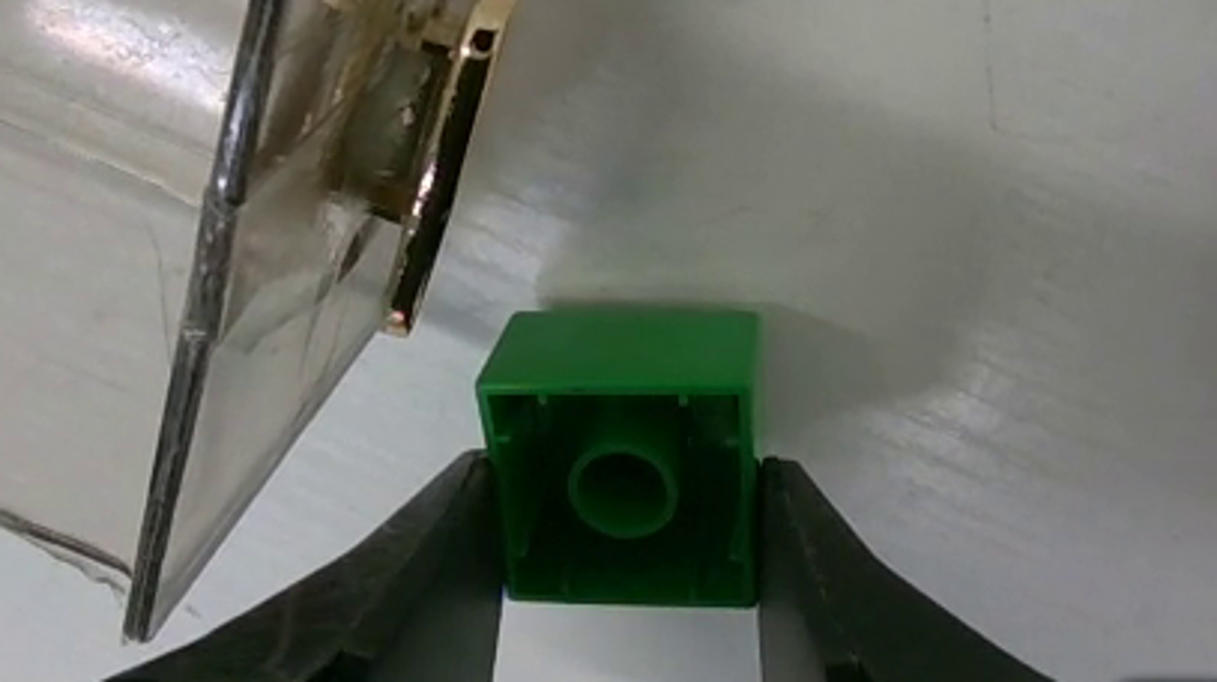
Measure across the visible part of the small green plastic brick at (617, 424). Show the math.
True size ~ 3.6 cm
Endpoints: (616, 602), (619, 308)
Size in the image = sqrt((619 - 616)**2 + (602 - 308)**2) = 294 px
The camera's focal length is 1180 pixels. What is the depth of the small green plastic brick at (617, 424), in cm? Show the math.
Distance = focal length * true size / size in the image = 1180 * 3.6 / 294 = 14.4 cm
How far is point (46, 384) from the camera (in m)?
0.171
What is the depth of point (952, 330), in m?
0.147
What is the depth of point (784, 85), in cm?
13.6
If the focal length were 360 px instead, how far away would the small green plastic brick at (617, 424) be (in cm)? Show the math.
Distance = focal length * true size / size in the image = 360 * 3.6 / 294 = 4.4 cm
